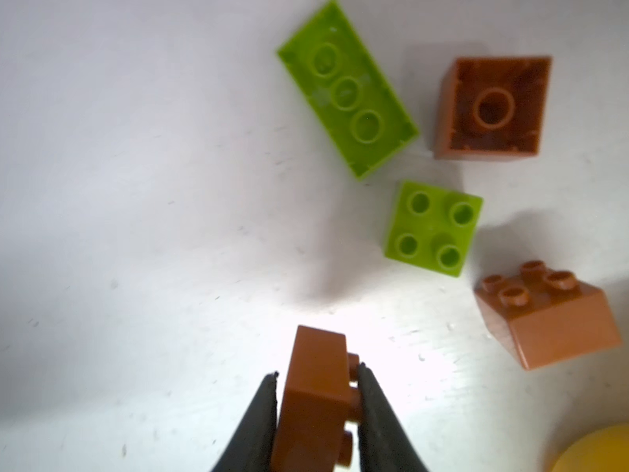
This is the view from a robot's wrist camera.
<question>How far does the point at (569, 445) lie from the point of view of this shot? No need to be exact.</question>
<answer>approximately 5 in</answer>
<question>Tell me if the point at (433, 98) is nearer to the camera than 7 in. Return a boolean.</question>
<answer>true</answer>
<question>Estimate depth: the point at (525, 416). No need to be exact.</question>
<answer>approximately 5 in</answer>
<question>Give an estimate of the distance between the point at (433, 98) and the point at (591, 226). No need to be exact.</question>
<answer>approximately 3 in</answer>
